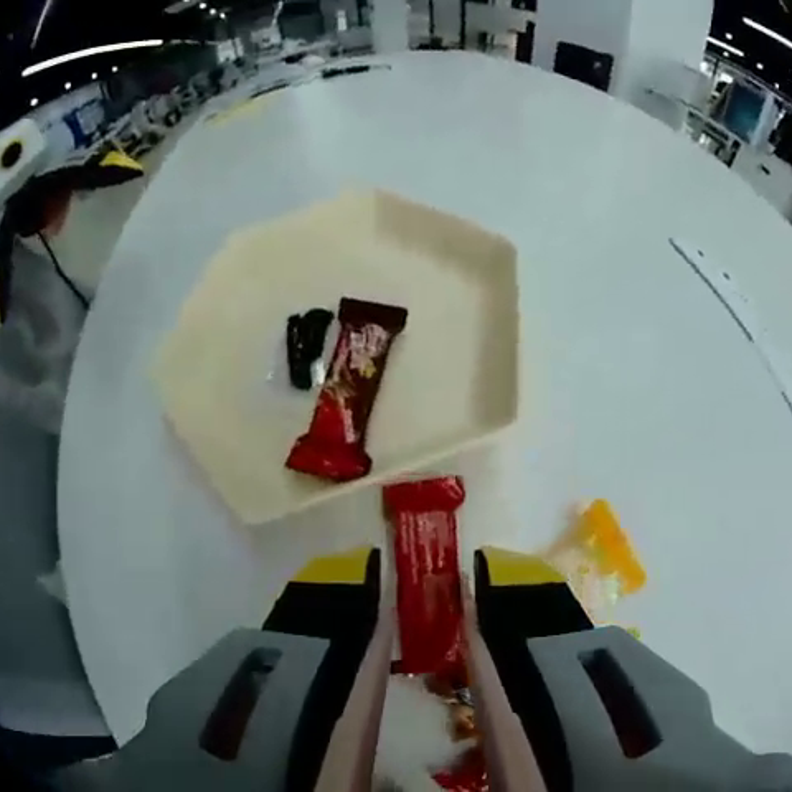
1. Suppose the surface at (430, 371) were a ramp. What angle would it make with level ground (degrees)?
2°.
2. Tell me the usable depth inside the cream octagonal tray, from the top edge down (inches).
1 inch.
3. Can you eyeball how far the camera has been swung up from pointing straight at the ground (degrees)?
28°.
